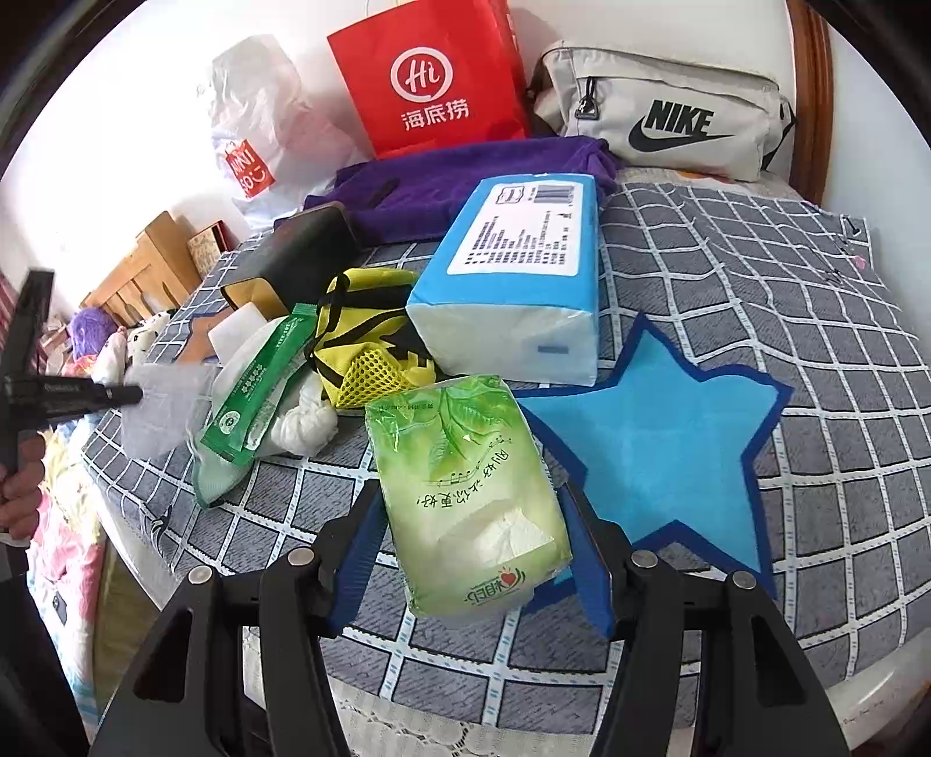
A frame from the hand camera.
Which has more distance from the camera: the green tissue pack or the blue star?
(a) the green tissue pack
(b) the blue star
Answer:
(b) the blue star
For a two-finger grasp, how wide is the green tissue pack?
(a) 88 mm
(b) 50 mm
Answer:
(b) 50 mm
